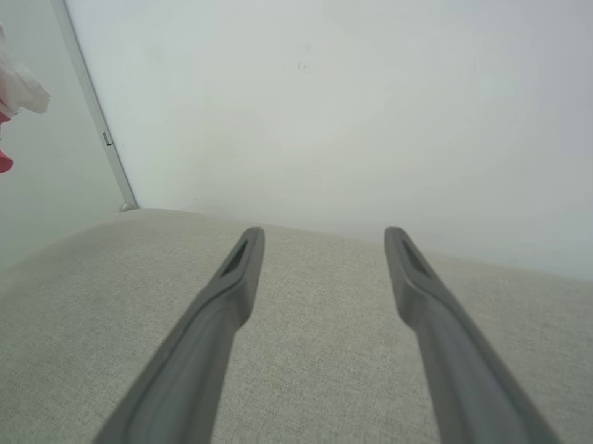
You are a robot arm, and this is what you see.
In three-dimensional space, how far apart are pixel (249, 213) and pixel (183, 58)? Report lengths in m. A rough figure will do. around 0.38m
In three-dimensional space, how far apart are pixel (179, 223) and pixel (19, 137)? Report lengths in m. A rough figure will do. around 0.51m
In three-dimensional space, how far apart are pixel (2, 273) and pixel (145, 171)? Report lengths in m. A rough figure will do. around 0.50m
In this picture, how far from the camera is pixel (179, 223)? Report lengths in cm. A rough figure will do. around 57cm
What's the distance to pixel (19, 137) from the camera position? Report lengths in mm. around 728mm
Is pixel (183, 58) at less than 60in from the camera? yes
